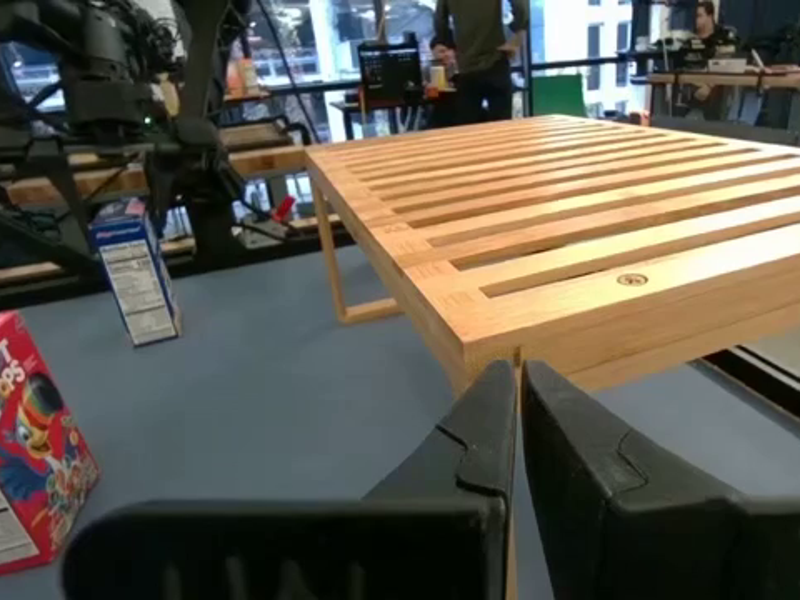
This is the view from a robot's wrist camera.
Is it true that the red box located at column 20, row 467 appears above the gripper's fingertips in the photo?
No.
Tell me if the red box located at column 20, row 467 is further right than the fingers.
no
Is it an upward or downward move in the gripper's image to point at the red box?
Going by the hand-eye camera, the hand must shift toward the red box down.
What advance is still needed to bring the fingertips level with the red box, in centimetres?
Along where the gripper points, the separation between its tips and the red box is 13.8 centimetres.
